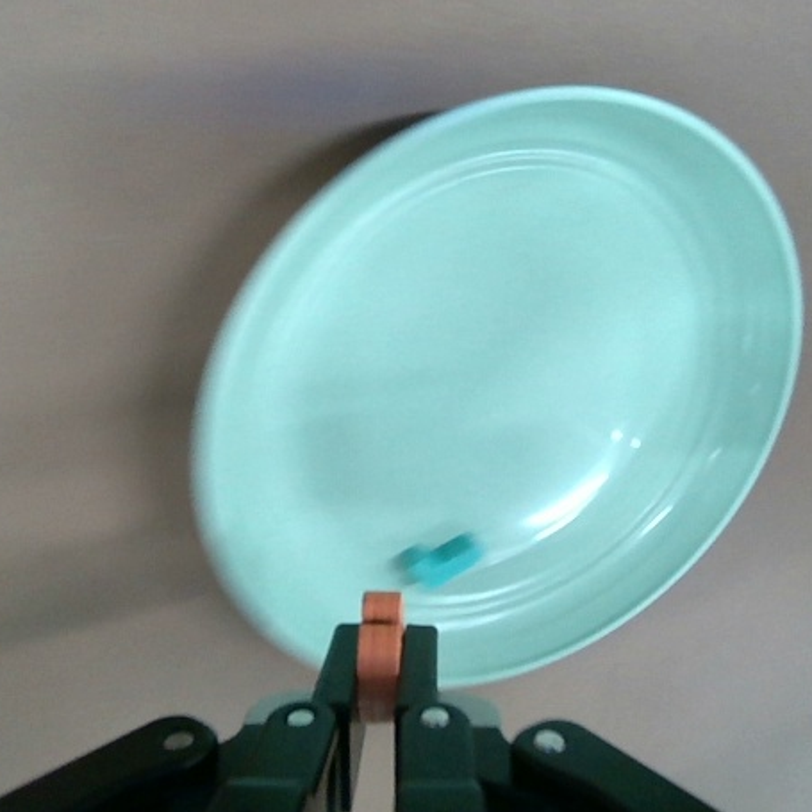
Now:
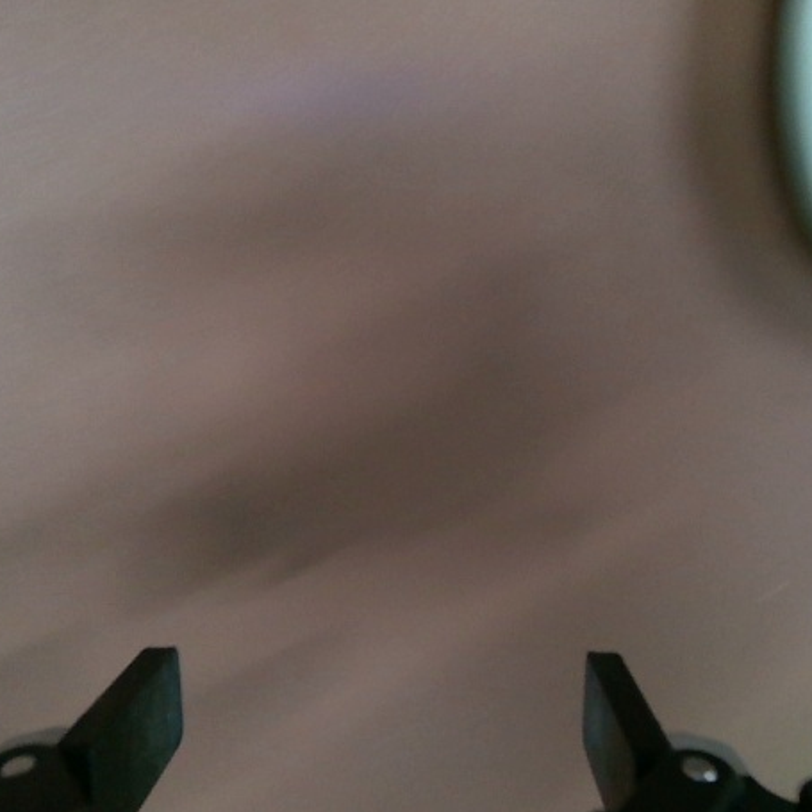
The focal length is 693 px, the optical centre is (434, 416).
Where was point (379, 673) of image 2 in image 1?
out of view
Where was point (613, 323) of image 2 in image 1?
[42, 627]
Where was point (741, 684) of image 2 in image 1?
out of view
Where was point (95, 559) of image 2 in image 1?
out of view
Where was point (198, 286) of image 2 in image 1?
out of view
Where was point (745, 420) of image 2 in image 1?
[213, 708]
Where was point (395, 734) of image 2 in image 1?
out of view
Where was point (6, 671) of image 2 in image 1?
out of view
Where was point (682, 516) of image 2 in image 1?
hidden
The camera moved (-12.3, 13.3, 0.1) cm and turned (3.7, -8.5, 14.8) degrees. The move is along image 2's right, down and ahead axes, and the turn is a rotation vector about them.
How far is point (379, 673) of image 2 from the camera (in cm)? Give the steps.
Match in image 1: out of view, so can't triangulate
Depth by eye ≈ 23.1 cm
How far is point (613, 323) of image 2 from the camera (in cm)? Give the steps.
Match in image 1: (42, 627)
Lens distortion: small
With the camera's turn undone = (42, 627) rotated by (-3.7, 8.5, -14.8) degrees = (227, 739)
Shift in y = 739 - 323 = 416 px
Pixels from centre = 739 - 416 = 323 px
Depth = (focal length * move down - pixels from centre * move ahead) / shift = (693 * 13.3 - 323 * 0.1) / 416 = (9216.9 - 32.3) / 416 = 9184.6 / 416 = 22.1 cm
